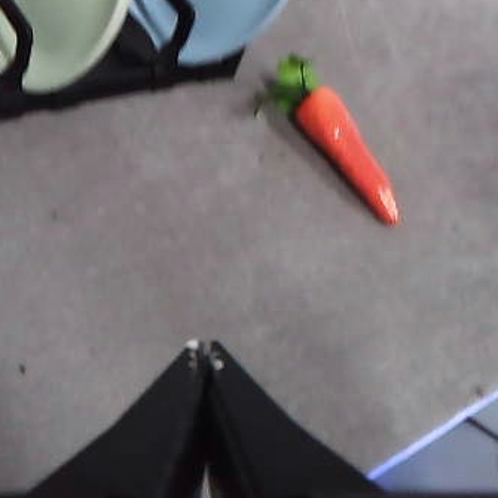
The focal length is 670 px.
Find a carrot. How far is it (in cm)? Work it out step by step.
Pixel: (320, 112)
Endpoints: (280, 70), (395, 195)
Size in the image = √((395 - 280)² + (195 - 70)²) = 170 px
True size ≈ 15.3 cm
Distance from the camera = focal length × true size / size in the image = 670 × 15.3 / 170 = 60.3 cm
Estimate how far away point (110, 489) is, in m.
0.08
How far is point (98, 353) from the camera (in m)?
0.42
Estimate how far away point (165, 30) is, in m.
0.59
